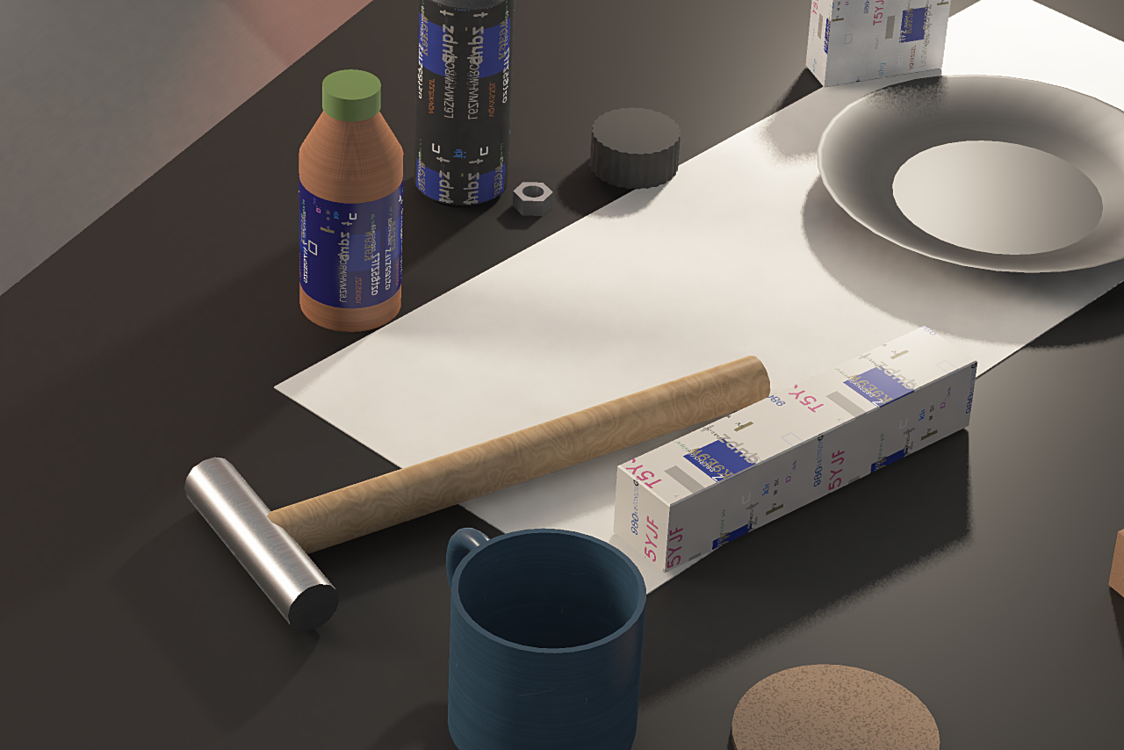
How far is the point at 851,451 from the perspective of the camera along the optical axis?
164.3 cm

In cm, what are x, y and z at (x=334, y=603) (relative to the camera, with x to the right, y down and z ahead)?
(-10.7, 10.7, 154.7)

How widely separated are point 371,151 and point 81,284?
0.626ft

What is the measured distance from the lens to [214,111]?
3.243 metres

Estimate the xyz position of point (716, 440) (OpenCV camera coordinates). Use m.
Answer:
(0.075, 0.032, 1.612)

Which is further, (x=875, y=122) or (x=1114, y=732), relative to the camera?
(x=875, y=122)

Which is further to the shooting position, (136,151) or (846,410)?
(136,151)

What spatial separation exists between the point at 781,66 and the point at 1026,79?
0.149 m

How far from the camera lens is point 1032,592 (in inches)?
62.77

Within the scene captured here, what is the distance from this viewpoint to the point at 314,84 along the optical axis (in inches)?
76.82

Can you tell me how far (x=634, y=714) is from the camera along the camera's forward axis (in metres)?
1.484

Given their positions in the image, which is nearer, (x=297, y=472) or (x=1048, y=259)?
(x=297, y=472)

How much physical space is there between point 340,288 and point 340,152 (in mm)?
80

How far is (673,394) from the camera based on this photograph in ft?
5.481

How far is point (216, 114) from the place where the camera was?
3240mm

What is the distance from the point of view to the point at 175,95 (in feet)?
10.715

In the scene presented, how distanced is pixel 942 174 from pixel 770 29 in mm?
190
